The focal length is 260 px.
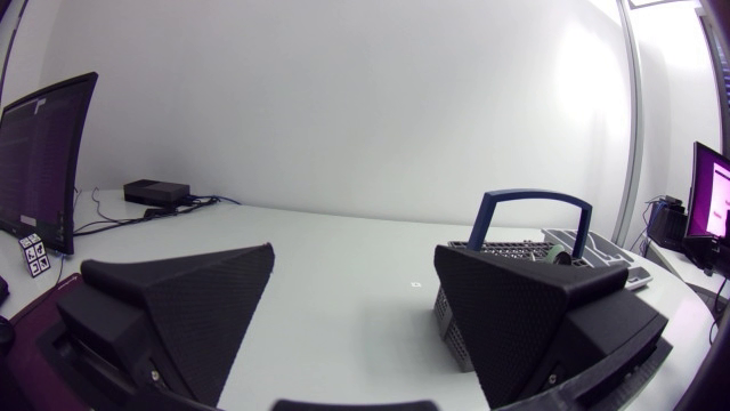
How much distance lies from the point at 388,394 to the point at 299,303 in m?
0.198

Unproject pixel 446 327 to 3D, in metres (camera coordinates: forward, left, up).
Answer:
(0.288, -0.121, -0.185)

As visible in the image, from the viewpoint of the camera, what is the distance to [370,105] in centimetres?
74.4

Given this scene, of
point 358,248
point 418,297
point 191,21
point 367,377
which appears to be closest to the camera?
point 367,377

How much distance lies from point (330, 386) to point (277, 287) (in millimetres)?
209

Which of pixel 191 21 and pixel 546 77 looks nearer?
pixel 191 21

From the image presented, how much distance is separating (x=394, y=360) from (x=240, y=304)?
0.267 meters

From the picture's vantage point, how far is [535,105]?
742mm

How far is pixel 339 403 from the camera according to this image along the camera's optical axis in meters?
0.191

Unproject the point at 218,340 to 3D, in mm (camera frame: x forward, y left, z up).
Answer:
(61, 42, -48)

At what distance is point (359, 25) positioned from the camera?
0.685 m

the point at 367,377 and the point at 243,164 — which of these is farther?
the point at 243,164

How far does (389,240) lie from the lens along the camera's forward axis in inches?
25.43

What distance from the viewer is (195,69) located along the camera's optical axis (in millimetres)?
697

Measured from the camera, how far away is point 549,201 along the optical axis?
32.50 inches

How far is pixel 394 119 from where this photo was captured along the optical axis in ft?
2.473

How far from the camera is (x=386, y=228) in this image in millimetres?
728

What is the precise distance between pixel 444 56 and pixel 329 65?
1.190 ft

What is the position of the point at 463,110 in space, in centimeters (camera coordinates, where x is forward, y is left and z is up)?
(74.9, -34.9, 24.2)

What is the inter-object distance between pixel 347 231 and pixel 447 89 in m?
0.527

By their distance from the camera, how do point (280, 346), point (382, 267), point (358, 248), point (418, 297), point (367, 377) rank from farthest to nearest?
point (358, 248) > point (382, 267) > point (418, 297) > point (280, 346) > point (367, 377)

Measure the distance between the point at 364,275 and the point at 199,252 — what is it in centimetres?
33.8
